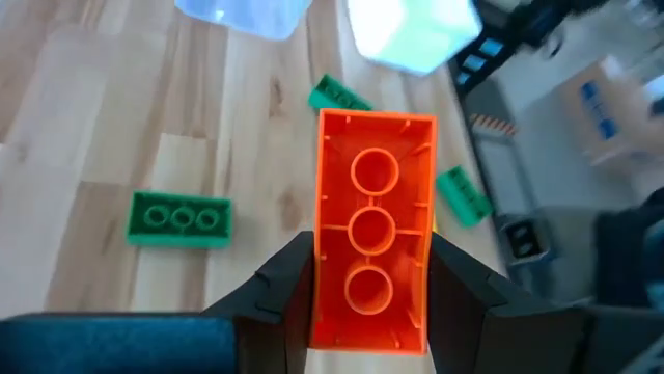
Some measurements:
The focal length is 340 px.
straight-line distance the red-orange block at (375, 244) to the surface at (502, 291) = 1.5 in
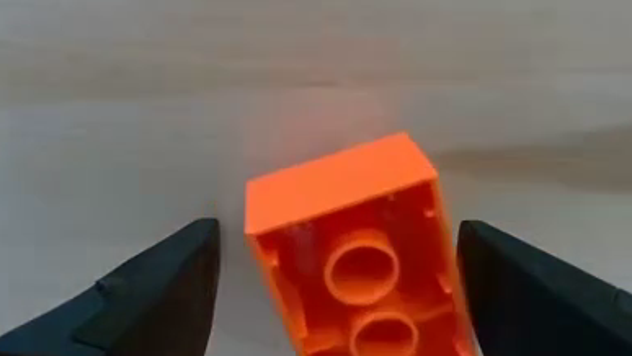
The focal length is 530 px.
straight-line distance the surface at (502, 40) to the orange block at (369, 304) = 2.2 in
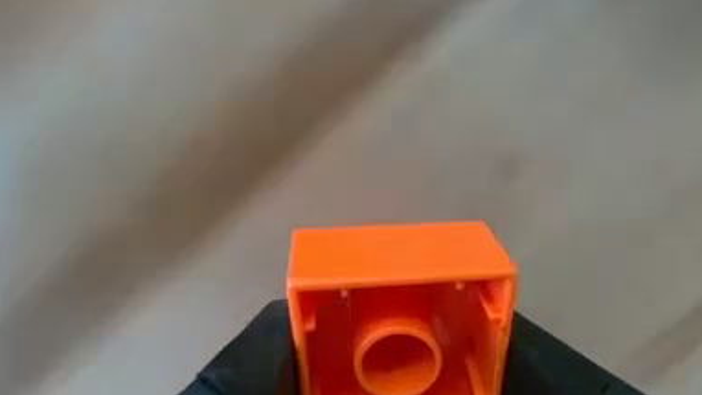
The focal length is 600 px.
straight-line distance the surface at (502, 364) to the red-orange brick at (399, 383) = 0.6 in
